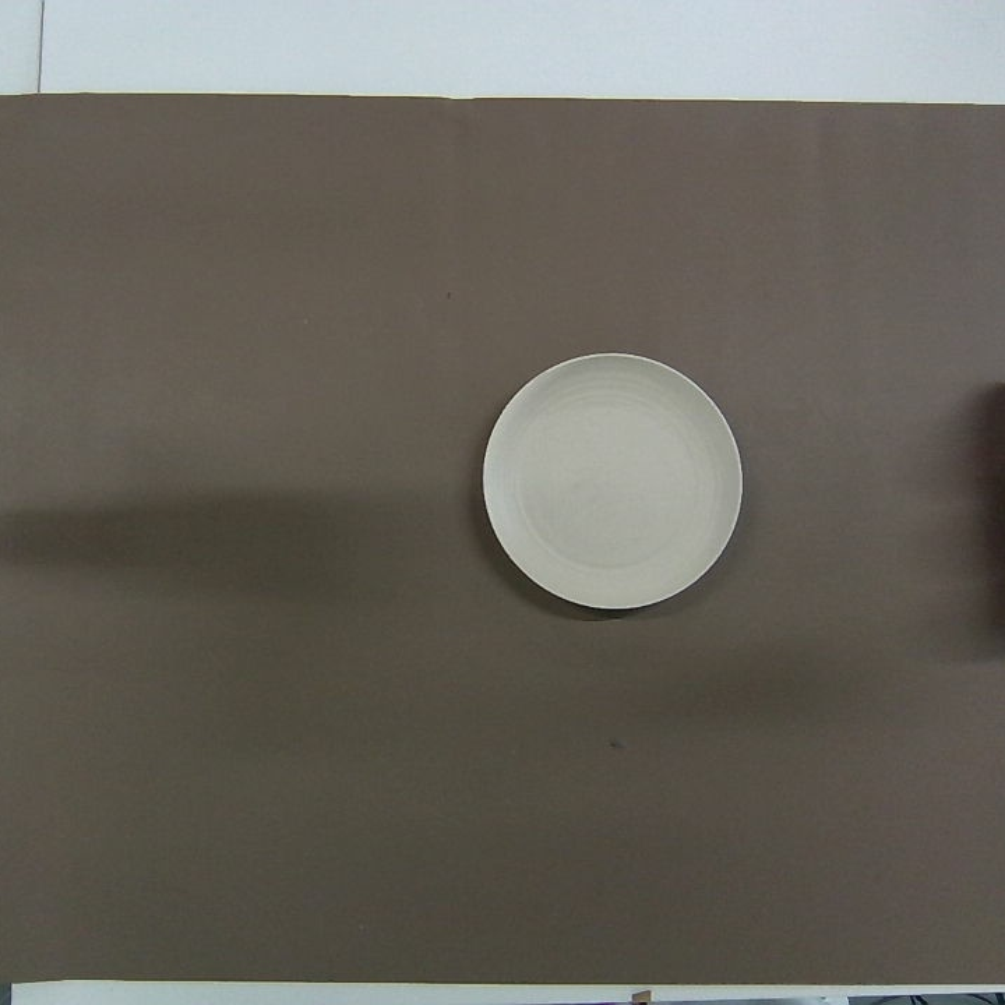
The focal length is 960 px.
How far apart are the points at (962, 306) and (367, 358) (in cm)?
54.8
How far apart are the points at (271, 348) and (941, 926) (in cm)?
77.1
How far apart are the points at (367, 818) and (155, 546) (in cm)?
30.3
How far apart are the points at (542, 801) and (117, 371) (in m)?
0.542
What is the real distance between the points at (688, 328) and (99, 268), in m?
0.546
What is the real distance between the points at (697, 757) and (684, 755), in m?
0.011
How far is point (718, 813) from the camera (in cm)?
83.0
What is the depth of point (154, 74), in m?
0.906
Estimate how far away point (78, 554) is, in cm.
85.0
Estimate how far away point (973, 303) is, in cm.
87.8
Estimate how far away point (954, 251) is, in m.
0.885
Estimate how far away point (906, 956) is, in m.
0.812
